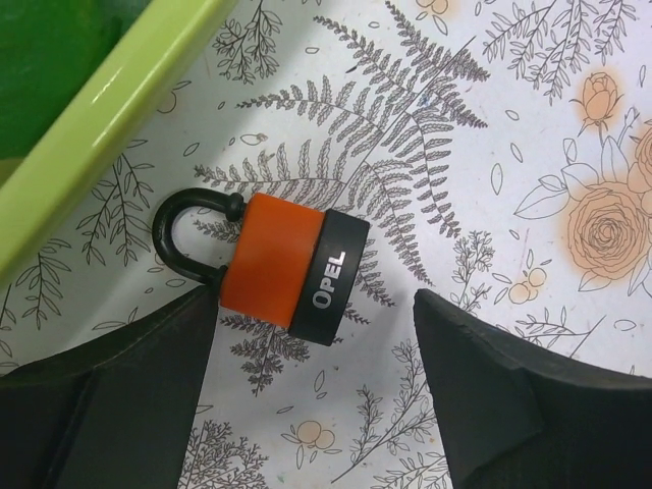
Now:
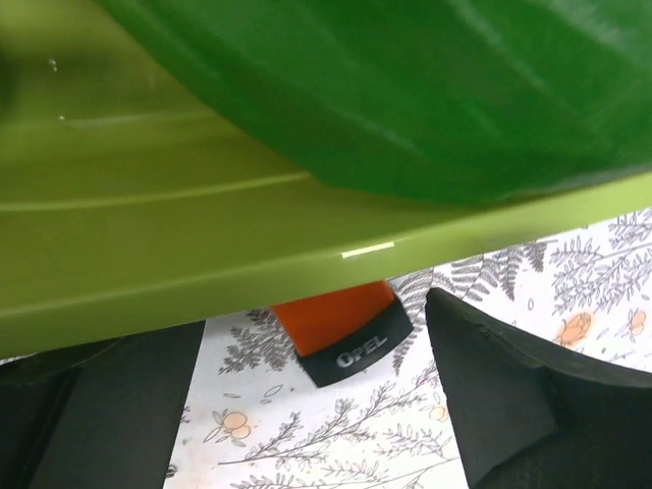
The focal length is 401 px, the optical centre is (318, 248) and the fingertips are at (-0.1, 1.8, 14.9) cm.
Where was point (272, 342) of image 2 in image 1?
[277, 337]
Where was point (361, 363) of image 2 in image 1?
[338, 295]
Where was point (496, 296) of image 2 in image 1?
[462, 136]
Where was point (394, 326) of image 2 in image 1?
[342, 234]
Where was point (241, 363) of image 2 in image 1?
[266, 373]
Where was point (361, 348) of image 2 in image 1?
[326, 278]
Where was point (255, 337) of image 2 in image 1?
[257, 343]
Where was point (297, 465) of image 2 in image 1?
[413, 439]
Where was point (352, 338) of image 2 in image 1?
[312, 272]
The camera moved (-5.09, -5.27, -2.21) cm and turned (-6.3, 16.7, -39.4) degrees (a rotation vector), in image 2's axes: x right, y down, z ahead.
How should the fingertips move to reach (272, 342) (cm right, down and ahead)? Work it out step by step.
In image 1: (277, 337)
Lens distortion: small
Corrected for the turn = (277, 337) rotated by (6.3, -16.7, 39.4) degrees = (125, 210)
Shift in x = 125 - 272 = -147 px
Pixels from centre = 125 - 318 = -193 px
Depth = (focal length * move right - pixels from centre * move ahead) / shift = (401 * (-5.09) - (-193) * (-2.21)) / (-147) = (-2041.09 - 426.53) / (-147) = -2467.62 / (-147) = 16.8 cm
Right of the camera = (x - centre x) * depth / focal length = (272 - 318) * 16.8 / 401 = -1.9 cm
Down from the camera = (y - centre y) * depth / focal length = (342 - 248) * 16.8 / 401 = 3.9 cm
Offset = (right, down, depth) - fingertips = (-1.9, 3.9, 16.8) - (-0.1, 1.8, 14.9) = (-1.8, 2.1, 1.9) cm
Is that point where the fingertips would close? no
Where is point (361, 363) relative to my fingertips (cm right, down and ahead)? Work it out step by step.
In image 1: (338, 295)
Lens distortion: small
Corrected for the turn = (338, 295) rotated by (6.3, -16.7, 39.4) degrees = (208, 217)
Shift in x = 208 - 361 = -153 px
Pixels from centre = 208 - 318 = -110 px
Depth = (focal length * move right - pixels from centre * move ahead) / shift = (401 * (-5.09) - (-110) * (-2.21)) / (-153) = (-2041.09 - 243.1) / (-153) = -2284.19 / (-153) = 14.9 cm
Right of the camera = (x - centre x) * depth / focal length = (361 - 318) * 14.9 / 401 = 1.6 cm
Down from the camera = (y - centre y) * depth / focal length = (363 - 248) * 14.9 / 401 = 4.3 cm
Offset = (right, down, depth) - fingertips = (1.6, 4.3, 14.9) - (-0.1, 1.8, 14.9) = (1.7, 2.5, 0.0) cm
Is that point where the fingertips would close? maybe
